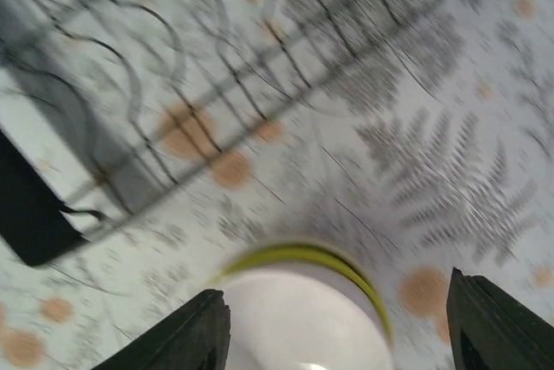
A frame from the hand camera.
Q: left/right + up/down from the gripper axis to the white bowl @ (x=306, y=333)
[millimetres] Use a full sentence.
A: The sideways and vertical offset from the gripper's axis to the white bowl @ (x=306, y=333) is 18 mm to the left and 104 mm down.
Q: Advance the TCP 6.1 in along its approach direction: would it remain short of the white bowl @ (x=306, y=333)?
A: nope
